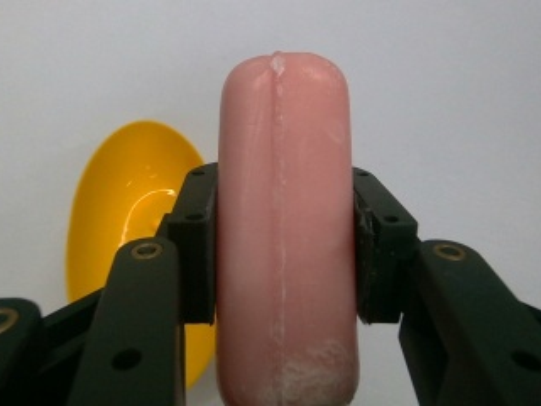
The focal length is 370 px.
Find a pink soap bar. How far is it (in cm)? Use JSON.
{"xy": [286, 347], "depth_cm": 7.5}
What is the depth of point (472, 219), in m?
0.235
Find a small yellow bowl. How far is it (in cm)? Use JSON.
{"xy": [142, 161], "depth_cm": 19.4}
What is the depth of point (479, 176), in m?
0.245
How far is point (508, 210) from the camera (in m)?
0.239
